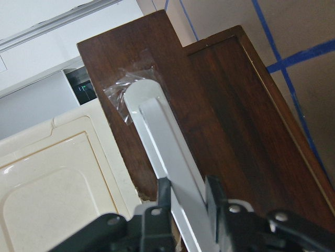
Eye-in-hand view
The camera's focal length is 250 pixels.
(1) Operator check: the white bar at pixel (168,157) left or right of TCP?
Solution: left
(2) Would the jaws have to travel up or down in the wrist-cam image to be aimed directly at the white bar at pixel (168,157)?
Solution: up
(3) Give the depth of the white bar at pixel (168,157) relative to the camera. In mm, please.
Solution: about 152 millimeters
